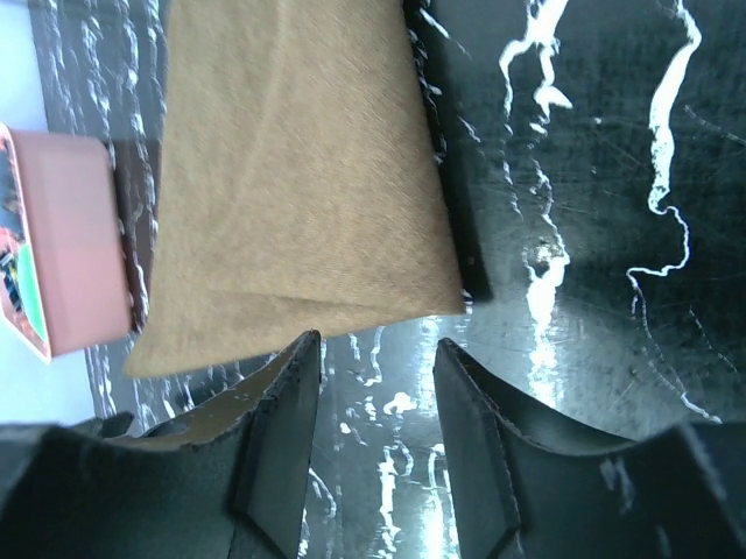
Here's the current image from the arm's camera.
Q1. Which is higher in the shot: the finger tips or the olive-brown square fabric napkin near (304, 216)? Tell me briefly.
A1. The olive-brown square fabric napkin near (304, 216) is higher in the shot.

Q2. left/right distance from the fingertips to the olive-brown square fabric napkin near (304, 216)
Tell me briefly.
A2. Roughly 0.038 m left.

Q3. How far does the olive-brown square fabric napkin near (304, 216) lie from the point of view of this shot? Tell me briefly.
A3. Approximately 0.252 m.

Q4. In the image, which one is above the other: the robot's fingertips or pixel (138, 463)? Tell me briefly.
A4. The robot's fingertips appear above pixel (138, 463) in the image.

